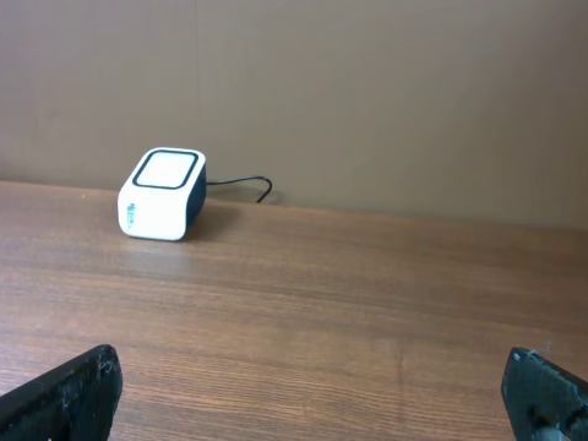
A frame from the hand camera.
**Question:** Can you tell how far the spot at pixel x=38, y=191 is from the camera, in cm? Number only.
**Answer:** 64.2

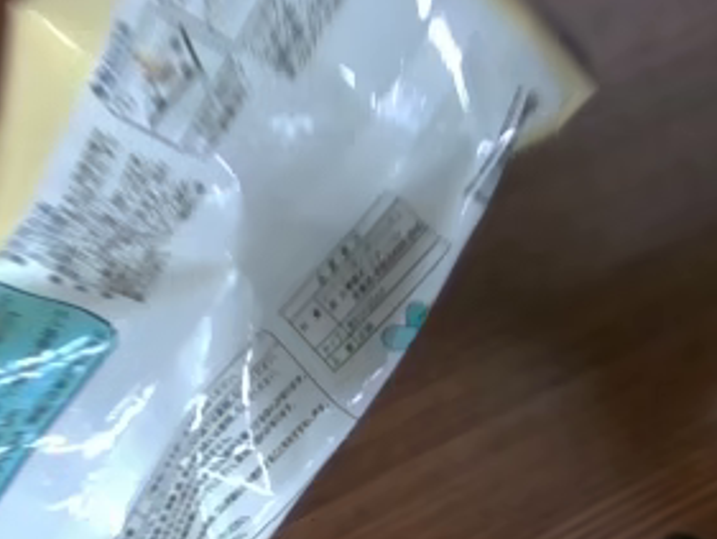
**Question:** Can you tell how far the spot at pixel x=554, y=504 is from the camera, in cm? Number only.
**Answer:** 26.5

